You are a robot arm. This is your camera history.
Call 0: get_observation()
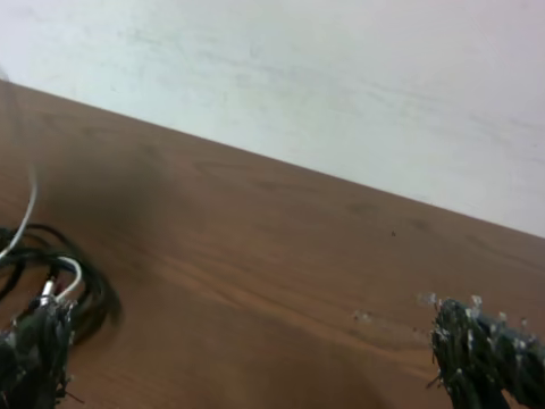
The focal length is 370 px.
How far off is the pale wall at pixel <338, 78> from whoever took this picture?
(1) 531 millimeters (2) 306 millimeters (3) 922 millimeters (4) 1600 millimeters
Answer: 1
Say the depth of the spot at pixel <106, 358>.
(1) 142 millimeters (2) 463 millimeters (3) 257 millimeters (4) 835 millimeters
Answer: 3
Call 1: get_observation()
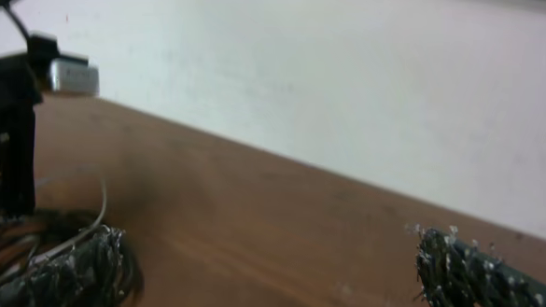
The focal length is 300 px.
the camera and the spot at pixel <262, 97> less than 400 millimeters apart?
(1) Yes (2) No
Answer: 2
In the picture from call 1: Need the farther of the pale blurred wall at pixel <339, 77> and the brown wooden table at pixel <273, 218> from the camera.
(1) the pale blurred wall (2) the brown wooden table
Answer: 1
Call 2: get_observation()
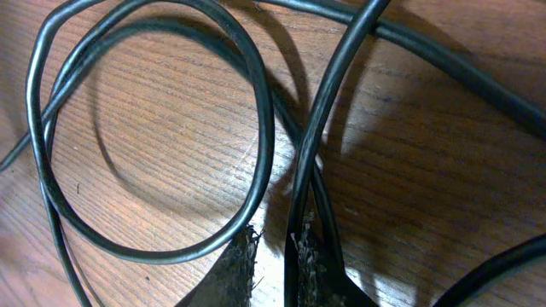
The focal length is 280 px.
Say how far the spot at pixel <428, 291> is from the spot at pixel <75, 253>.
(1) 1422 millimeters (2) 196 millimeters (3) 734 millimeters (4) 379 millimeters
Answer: 2
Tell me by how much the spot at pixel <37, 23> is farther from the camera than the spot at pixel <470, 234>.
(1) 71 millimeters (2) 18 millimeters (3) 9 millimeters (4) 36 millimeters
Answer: 1
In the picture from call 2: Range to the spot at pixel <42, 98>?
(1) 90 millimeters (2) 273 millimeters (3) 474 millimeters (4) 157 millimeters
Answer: 4
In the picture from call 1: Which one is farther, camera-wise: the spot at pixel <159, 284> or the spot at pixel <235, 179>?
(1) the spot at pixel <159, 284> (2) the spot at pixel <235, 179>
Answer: 2
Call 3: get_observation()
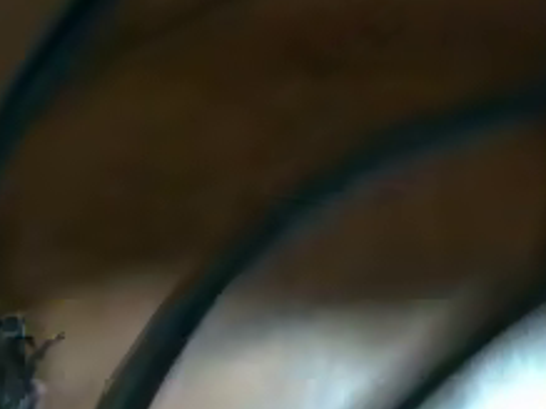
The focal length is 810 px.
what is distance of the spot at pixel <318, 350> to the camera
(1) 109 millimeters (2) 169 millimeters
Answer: 1
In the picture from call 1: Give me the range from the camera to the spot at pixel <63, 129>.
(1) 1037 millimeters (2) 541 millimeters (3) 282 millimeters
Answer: 2
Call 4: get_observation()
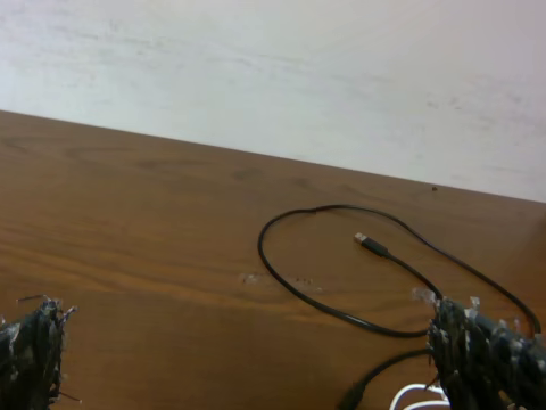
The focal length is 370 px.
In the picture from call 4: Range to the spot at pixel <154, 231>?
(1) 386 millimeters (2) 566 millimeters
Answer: 1
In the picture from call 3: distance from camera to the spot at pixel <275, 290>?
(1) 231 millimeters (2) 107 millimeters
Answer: 2
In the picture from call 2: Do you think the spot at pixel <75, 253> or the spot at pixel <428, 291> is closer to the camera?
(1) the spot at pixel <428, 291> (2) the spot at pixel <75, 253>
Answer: 1
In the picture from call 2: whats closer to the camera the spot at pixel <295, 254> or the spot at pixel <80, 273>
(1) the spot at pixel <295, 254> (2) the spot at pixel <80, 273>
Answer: 1
